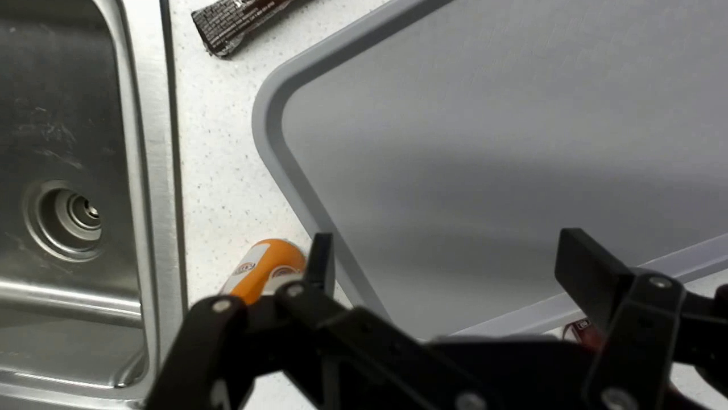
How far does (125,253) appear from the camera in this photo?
1.828ft

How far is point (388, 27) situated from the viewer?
29.8cm

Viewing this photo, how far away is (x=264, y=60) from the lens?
32.4cm

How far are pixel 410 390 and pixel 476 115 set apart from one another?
0.28 meters

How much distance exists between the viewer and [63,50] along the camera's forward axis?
0.46 m

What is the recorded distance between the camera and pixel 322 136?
0.34 meters

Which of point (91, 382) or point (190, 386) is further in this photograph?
point (91, 382)

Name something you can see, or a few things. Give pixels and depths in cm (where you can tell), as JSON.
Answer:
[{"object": "red can", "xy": [588, 334]}, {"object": "steel double sink", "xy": [157, 142], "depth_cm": 35.3}, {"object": "tray", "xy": [483, 126], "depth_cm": 32.6}, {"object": "dark wrapper", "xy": [239, 23], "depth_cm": 29.2}, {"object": "orange can", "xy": [267, 268], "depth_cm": 32.9}]

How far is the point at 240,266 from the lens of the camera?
0.33 meters

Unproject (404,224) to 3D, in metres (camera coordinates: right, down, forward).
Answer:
(0.032, 0.021, 0.361)

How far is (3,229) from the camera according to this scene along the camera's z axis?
1.825ft

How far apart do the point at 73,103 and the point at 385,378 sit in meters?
0.55

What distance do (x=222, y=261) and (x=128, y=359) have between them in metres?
0.23

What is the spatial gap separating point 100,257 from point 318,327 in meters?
0.59

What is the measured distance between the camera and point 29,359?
0.51 metres

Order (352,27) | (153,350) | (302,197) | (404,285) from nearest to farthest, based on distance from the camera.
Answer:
(352,27)
(302,197)
(404,285)
(153,350)

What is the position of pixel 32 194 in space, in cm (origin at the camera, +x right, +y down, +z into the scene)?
(-43.4, -0.8, 53.8)

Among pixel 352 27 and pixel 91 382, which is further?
pixel 91 382
